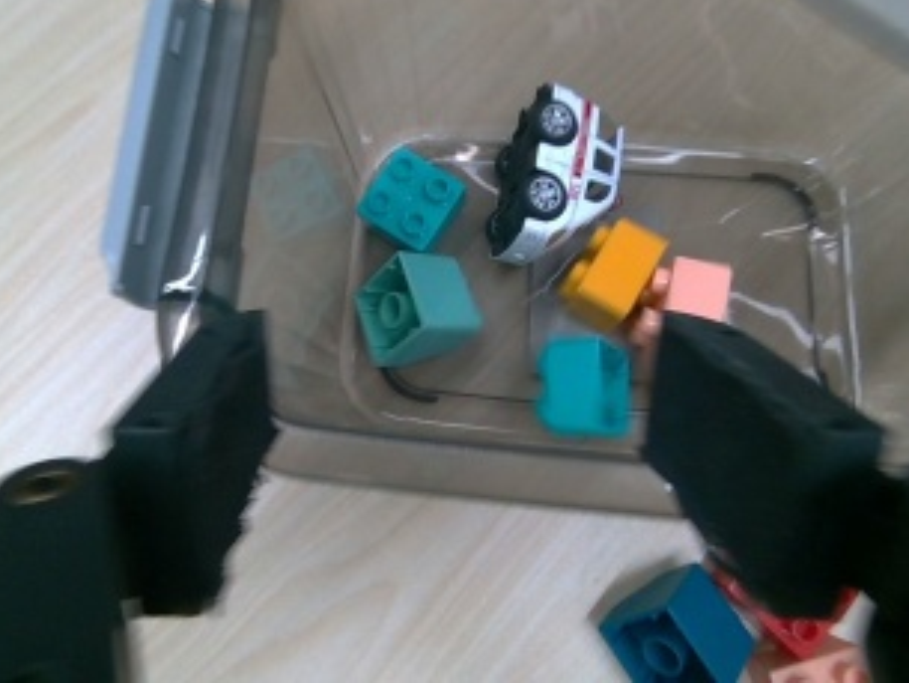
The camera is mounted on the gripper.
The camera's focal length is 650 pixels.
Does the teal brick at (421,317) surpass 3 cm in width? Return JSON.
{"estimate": true}
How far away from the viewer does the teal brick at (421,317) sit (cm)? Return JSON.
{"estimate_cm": 22.8}
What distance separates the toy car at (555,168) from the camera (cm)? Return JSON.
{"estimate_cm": 22.4}
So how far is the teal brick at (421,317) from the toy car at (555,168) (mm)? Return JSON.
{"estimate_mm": 70}
